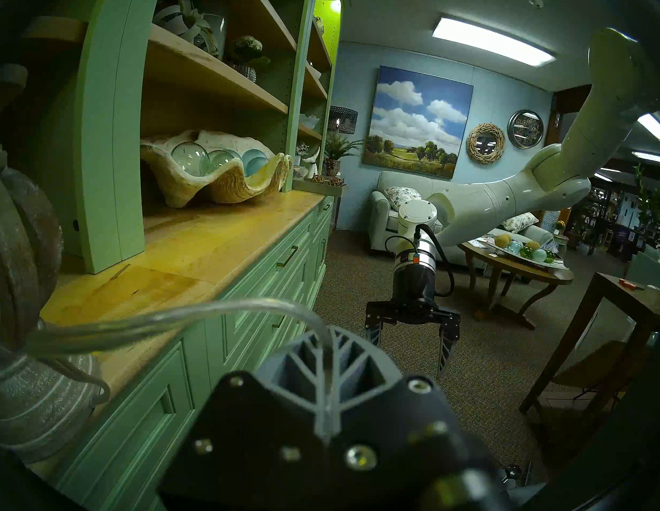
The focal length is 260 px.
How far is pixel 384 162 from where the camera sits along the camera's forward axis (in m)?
3.266

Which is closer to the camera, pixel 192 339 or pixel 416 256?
pixel 192 339

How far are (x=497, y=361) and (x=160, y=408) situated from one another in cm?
170.8

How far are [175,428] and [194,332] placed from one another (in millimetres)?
134

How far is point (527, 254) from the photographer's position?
166.7cm

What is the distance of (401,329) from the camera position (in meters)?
1.617

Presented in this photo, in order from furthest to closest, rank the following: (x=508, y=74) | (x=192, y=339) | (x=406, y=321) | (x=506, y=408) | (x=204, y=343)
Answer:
(x=508, y=74)
(x=506, y=408)
(x=406, y=321)
(x=204, y=343)
(x=192, y=339)

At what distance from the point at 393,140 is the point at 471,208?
3054mm

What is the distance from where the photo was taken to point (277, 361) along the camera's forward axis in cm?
8.9

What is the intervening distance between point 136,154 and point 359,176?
10.577 feet

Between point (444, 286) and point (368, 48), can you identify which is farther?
point (368, 48)

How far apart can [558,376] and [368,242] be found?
8.034ft

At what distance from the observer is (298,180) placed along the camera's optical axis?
1.278 meters

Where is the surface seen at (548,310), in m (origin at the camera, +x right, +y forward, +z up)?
(2.016, 2.127, -0.500)

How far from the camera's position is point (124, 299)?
0.879ft

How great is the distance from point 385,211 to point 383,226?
15.6 cm

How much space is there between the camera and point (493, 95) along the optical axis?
111.17 inches

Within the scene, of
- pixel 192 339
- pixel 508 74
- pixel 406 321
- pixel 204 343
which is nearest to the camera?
pixel 192 339

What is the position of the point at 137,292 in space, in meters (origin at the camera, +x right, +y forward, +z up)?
(-0.230, 0.285, -0.044)

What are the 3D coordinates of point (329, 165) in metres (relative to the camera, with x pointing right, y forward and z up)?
(-0.003, 2.754, 0.964)

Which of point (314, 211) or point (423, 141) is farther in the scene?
point (423, 141)

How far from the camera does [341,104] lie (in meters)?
3.104

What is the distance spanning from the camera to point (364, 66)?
292.8 cm
